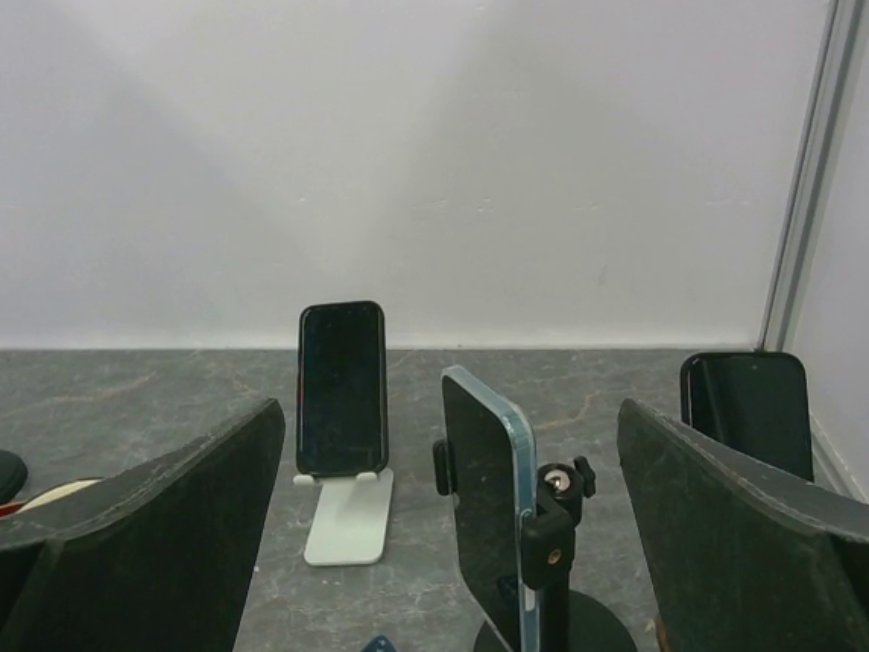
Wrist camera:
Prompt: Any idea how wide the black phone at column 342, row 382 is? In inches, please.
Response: 2.9in.

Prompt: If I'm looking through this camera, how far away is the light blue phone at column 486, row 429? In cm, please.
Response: 27.2cm.

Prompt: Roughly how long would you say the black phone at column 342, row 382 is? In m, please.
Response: 0.147m.

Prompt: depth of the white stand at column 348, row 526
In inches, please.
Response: 20.3in.

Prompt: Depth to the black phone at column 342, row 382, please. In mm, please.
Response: 501mm.

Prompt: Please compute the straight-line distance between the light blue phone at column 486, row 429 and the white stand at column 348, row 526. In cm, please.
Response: 29.4cm.

